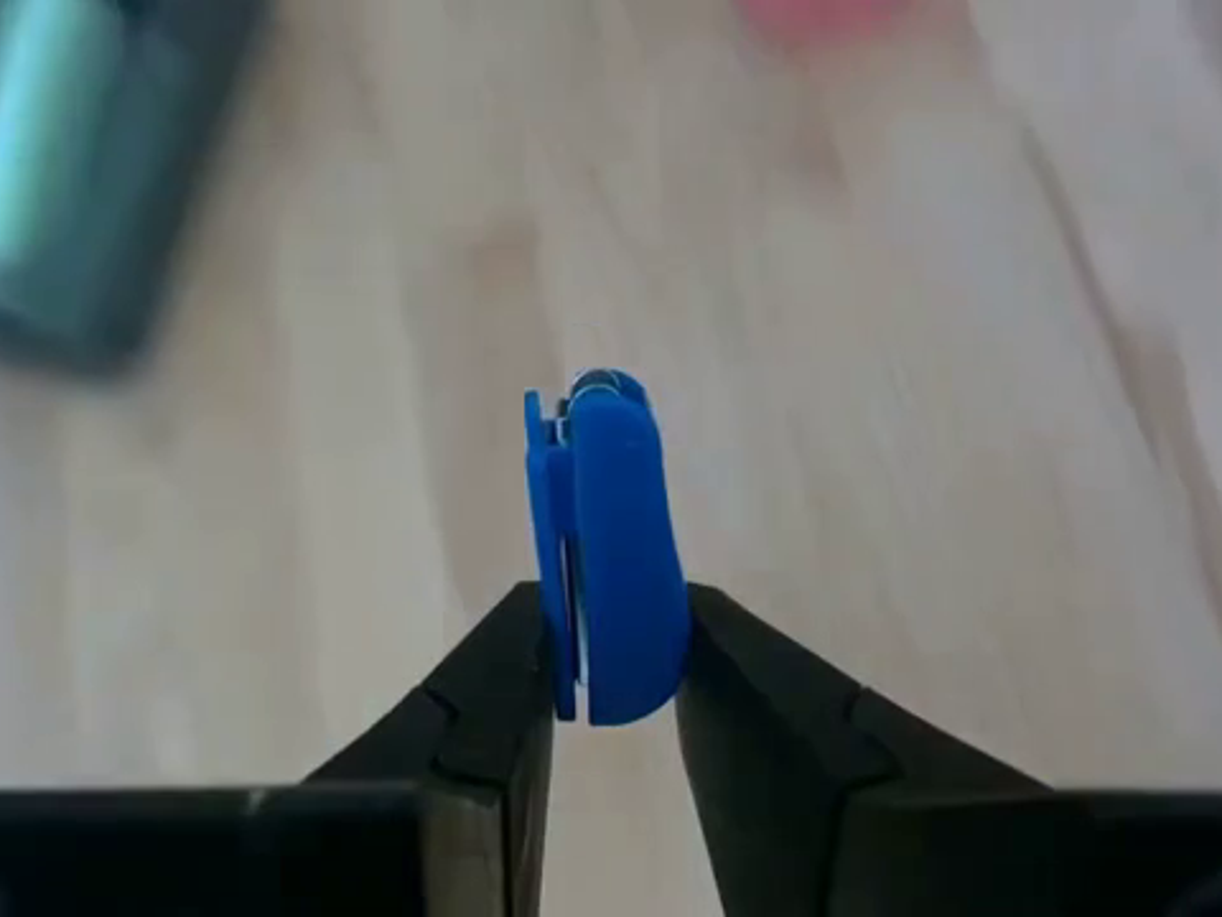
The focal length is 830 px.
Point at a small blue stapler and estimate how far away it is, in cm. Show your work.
Position in the image: (607, 551)
Endpoints: (588, 370), (627, 722)
Size in pixels = sqrt((627 - 588)^2 + (722 - 370)^2) = 354 px
Real size: about 3.9 cm
Depth = focal length * real size / size in pixels = 830 * 3.9 / 354 = 9.1 cm
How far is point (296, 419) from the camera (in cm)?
27.6
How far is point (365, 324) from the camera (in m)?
0.276
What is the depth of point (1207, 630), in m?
0.189
